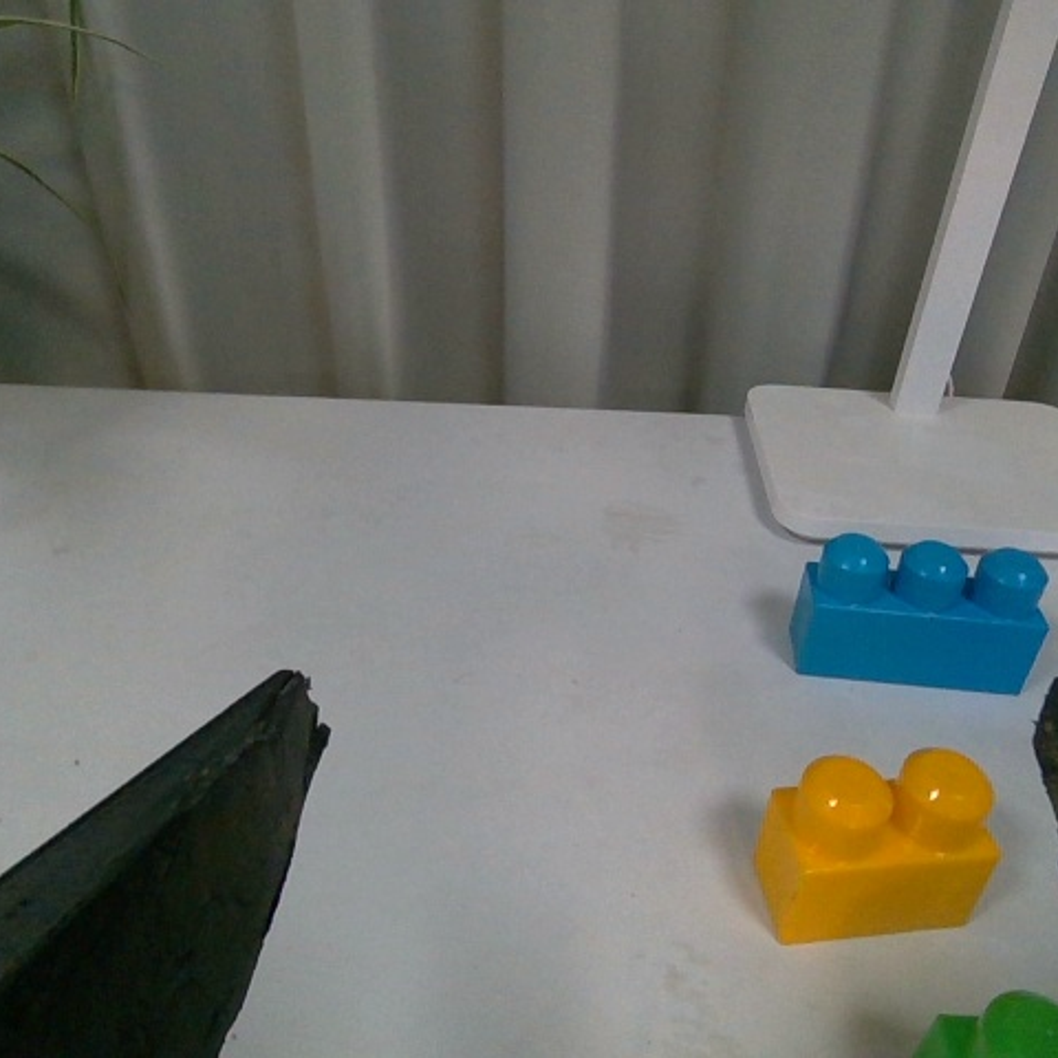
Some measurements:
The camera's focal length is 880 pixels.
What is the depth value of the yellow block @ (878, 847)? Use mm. 254 millimeters.
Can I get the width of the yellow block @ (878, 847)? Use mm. Around 72 millimeters, I'd say.
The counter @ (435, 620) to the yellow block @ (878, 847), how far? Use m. Somewhere around 0.218 meters.
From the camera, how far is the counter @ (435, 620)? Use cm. Roughly 40.0 centimeters from the viewpoint.
